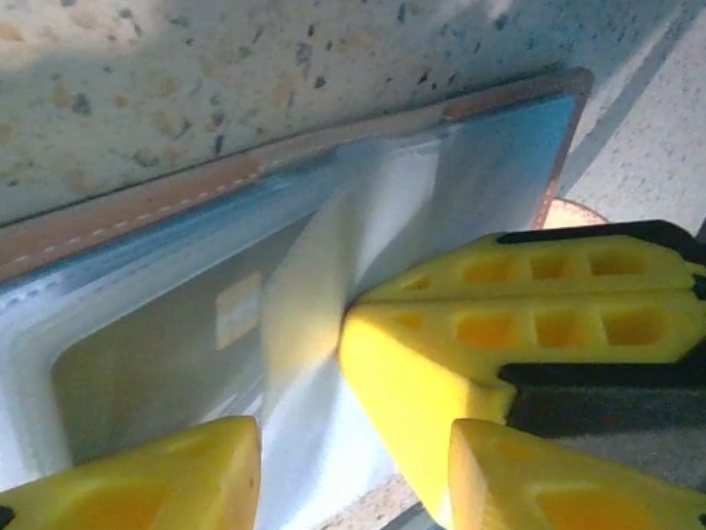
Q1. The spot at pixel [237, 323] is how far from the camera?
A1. It's about 98 mm away.

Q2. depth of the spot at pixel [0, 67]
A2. Estimated at 59 mm.

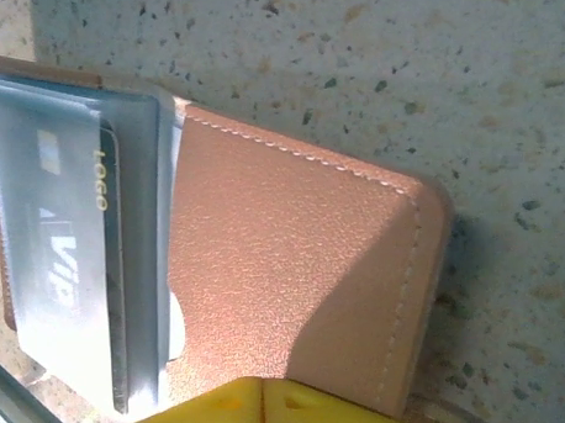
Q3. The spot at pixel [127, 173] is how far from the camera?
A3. It's about 109 mm away.

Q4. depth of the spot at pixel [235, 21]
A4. Estimated at 100 mm.

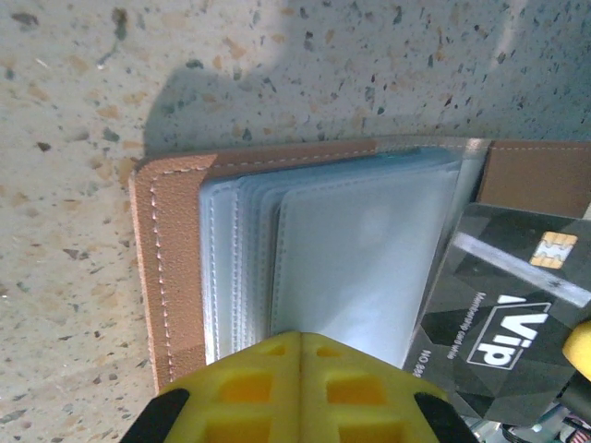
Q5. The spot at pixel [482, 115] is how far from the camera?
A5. It's about 114 mm away.

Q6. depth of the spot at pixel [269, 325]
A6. Estimated at 86 mm.

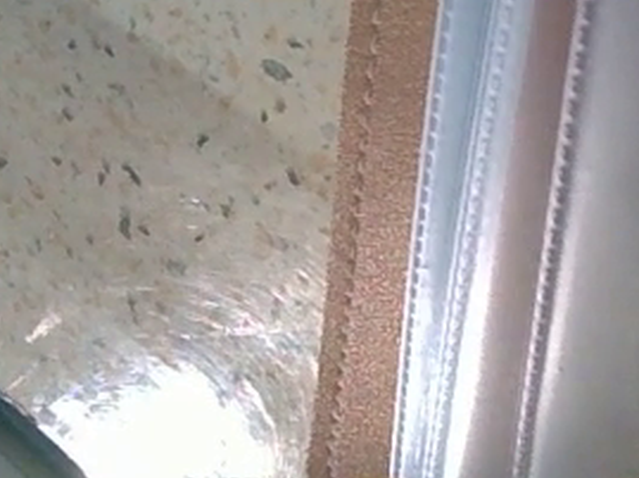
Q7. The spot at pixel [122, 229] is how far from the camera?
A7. It's about 154 mm away.

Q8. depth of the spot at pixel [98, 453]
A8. Estimated at 192 mm.

